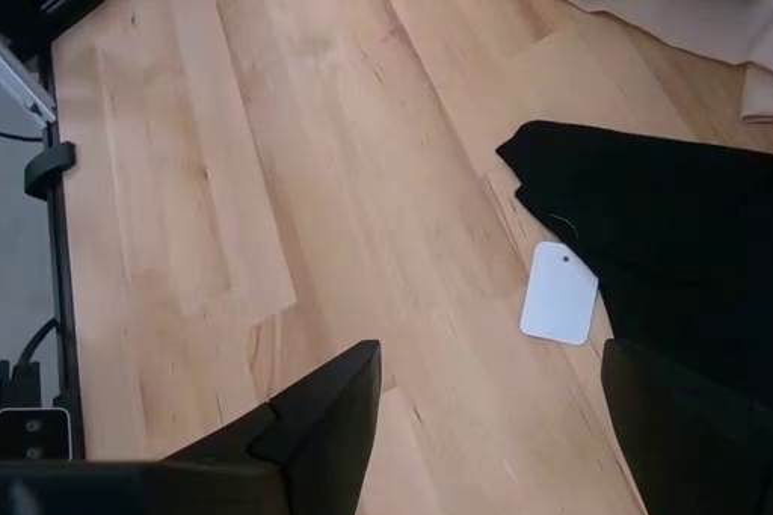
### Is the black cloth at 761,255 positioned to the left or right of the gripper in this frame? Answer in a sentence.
Compared with the jaws, the black cloth at 761,255 is off to the right.

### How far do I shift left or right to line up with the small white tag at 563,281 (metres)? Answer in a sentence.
The horizontal offset in the image from the tool tip to the small white tag at 563,281 is 0.048 metres right.

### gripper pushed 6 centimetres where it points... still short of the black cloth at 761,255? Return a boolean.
True

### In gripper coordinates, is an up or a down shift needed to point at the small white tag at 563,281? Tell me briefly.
Shift down.

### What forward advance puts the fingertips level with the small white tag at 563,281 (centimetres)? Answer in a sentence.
Along where the gripper points, the separation between its tips and the small white tag at 563,281 is 14.9 centimetres.

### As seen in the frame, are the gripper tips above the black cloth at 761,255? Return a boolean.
False.

